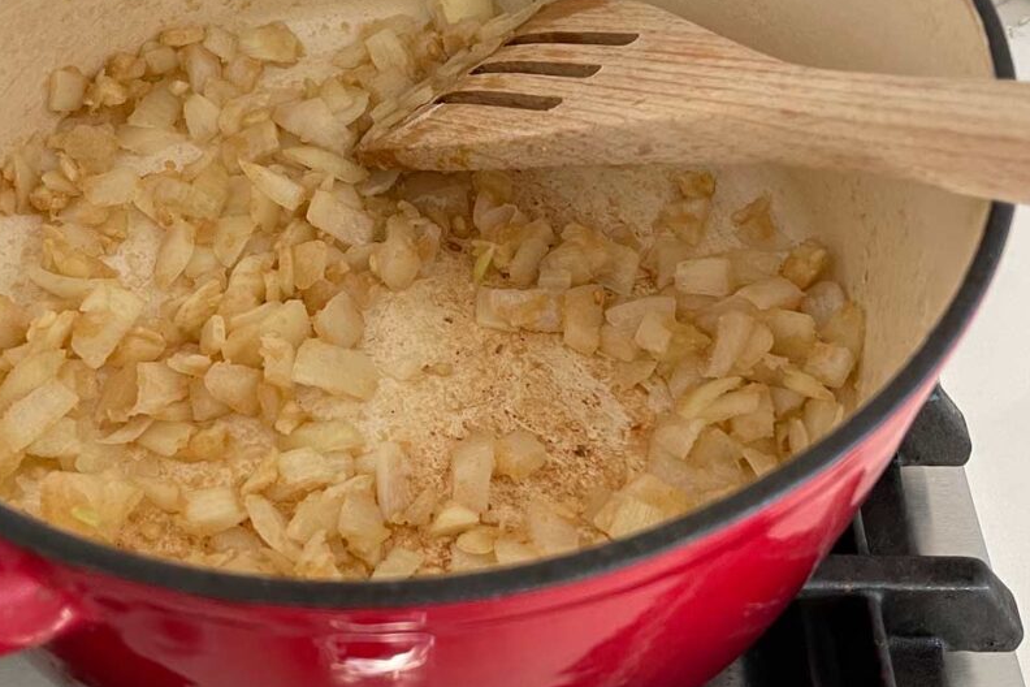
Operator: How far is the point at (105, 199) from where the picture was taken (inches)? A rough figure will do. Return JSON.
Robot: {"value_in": 20}
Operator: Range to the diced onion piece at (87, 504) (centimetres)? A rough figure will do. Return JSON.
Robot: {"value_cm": 44}
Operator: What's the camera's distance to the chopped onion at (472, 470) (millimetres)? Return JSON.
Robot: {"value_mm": 456}
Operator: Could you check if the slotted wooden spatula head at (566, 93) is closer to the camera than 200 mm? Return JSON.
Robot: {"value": false}
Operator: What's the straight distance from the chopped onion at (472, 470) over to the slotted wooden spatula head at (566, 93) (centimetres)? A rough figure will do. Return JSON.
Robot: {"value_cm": 9}
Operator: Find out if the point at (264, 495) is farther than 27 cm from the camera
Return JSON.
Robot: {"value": true}
